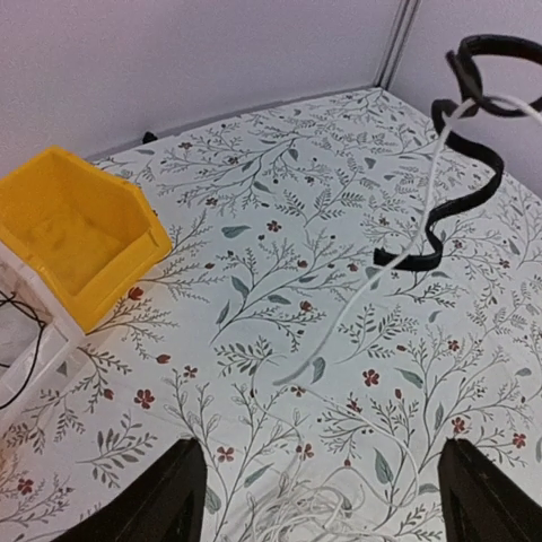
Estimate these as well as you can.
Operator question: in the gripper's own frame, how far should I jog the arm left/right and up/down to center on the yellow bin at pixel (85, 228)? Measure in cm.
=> 25.8 centimetres left, then 3.3 centimetres down.
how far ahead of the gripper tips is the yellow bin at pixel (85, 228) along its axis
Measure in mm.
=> 283 millimetres.
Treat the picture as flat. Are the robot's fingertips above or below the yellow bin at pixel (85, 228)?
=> Below.
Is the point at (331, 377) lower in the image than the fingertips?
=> No.
